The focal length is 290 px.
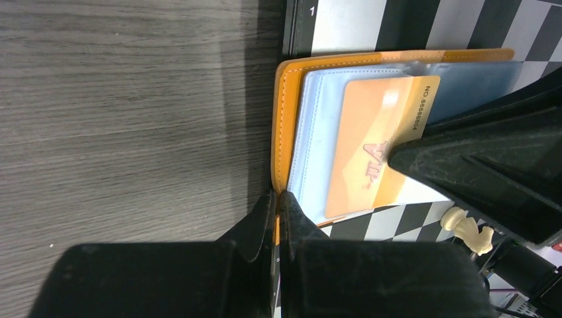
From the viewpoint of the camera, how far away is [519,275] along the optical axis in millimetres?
416

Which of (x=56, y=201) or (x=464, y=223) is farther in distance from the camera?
(x=464, y=223)

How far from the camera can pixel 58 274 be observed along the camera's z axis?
0.032 metres

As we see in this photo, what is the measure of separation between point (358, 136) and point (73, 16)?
0.420 feet

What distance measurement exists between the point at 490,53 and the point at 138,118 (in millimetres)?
194

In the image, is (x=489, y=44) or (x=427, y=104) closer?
(x=427, y=104)

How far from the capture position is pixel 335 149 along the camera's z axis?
0.474ft

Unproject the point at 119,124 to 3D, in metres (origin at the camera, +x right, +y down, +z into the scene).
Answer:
(-0.069, -0.015, 0.122)

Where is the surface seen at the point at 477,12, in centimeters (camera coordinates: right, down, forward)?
(10.9, -8.2, 15.7)

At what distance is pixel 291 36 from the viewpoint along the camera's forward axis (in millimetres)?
115

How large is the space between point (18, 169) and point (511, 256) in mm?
569

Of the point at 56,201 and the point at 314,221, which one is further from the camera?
the point at 314,221

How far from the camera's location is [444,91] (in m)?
0.154

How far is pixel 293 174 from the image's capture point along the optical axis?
0.141m

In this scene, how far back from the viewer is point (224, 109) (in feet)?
0.461

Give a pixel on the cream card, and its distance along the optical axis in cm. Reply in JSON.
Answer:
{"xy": [371, 146], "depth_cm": 15.5}

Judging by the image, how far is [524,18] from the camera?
178 millimetres

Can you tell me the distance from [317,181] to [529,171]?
98 millimetres
